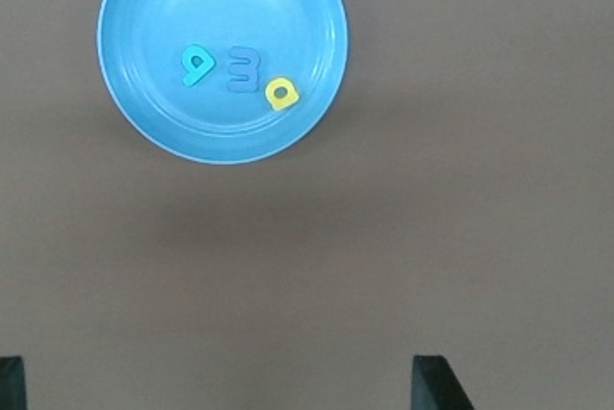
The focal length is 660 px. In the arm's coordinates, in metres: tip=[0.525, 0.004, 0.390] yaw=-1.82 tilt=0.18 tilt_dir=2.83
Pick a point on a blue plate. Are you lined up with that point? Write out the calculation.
Blue plate: at (220, 14)
Where the gripper would land: (254, 73)
Error right in the picture ≈ -0.026 m
Error up in the picture ≈ 0.048 m
Picture right, in the arm's axes = (cos(yaw), sin(yaw)) = (cos(-1.82), sin(-1.82)) = (-0.247, -0.969)
Picture up, in the arm's axes = (-sin(yaw), cos(yaw)) = (0.969, -0.247)
Move = error right × picture right + error up × picture up = -0.026 × (-0.247, -0.969) + 0.048 × (0.969, -0.247) = (0.053, 0.013) m
Goal = tip + move = (0.525, 0.004) + (0.053, 0.013) = (0.578, 0.017) m
Length of the move = √(0.053² + 0.013²) = 0.055 m
Lined up (within 0.02 m)? 0.055 ≥ 0.02, so no
